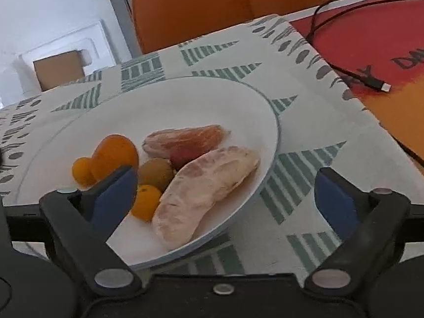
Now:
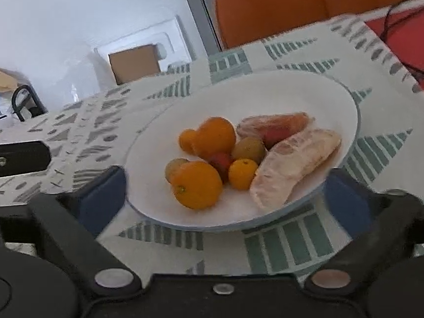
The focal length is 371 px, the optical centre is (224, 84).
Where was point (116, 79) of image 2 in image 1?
[41, 87]
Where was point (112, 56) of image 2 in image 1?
[36, 63]
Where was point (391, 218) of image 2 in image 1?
on the gripper
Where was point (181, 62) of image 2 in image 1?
[101, 69]
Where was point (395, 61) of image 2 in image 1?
[322, 64]
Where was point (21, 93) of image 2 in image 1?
out of view
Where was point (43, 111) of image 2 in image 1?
out of view
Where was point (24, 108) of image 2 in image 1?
out of view
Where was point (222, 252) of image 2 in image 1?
hidden
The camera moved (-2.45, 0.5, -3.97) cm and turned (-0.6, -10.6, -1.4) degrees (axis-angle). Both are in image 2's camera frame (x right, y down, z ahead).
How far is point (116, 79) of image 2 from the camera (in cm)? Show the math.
In image 1: (41, 87)
Lens distortion: too large to triangulate
Depth: about 183.6 cm
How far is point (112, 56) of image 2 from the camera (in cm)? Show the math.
In image 1: (36, 63)
Lens distortion: too large to triangulate
Depth: about 181.2 cm
